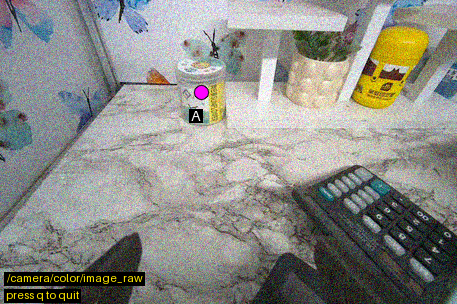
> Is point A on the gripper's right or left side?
left
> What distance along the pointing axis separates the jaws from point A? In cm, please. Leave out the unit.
23.1
